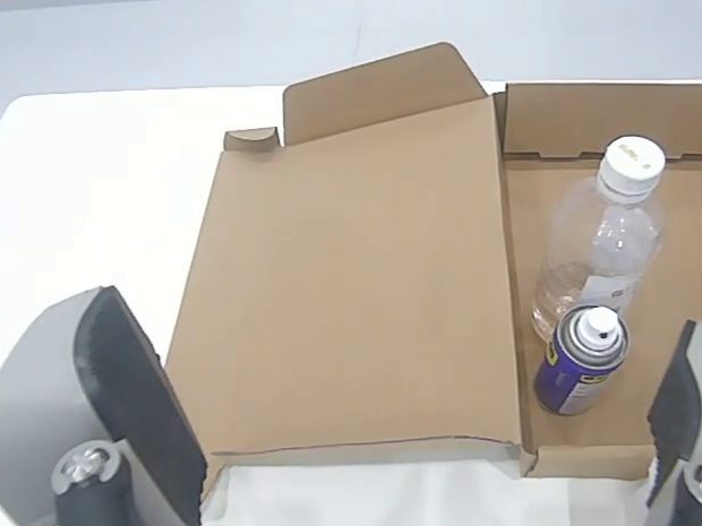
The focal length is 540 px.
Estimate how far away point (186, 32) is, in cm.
199.3
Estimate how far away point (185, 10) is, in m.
2.068
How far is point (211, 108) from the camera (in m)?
0.573
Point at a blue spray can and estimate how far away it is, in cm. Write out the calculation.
Position in the image: (585, 352)
Edge pixels: (548, 345), (611, 374)
Apparent span = sqrt((611 - 548)**2 + (374 - 345)**2) = 69 px
Physical span ~ 4.0 cm
Distance from the camera = focal length * physical span / apparent span = 540 * 4.0 / 69 = 31.3 cm
